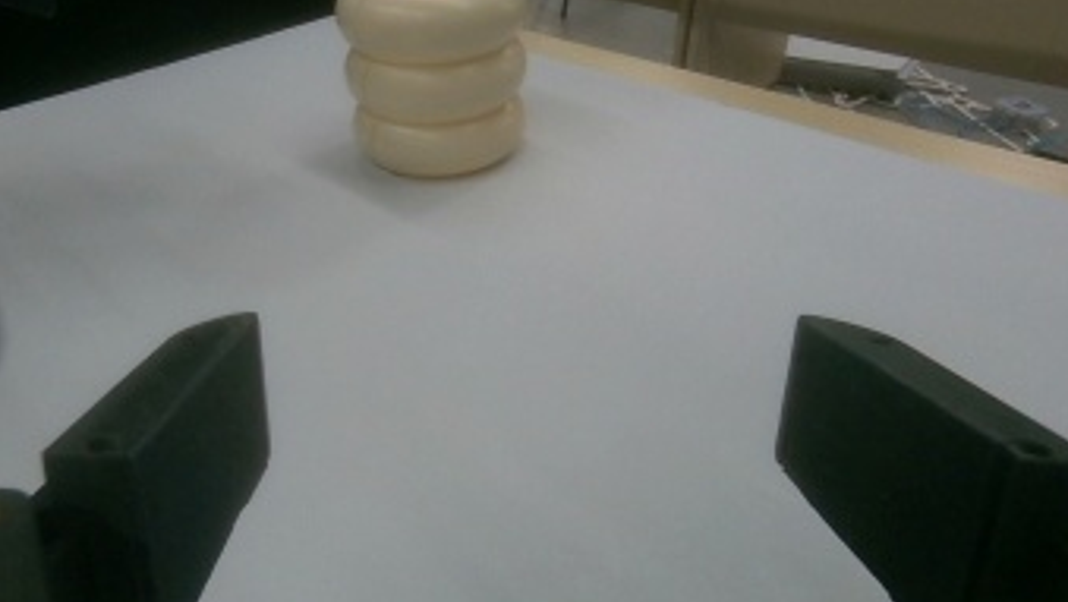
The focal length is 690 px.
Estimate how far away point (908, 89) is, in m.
2.066
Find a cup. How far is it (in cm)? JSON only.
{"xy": [433, 64], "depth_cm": 35.0}
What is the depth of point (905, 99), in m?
2.044
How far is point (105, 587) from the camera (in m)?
0.068
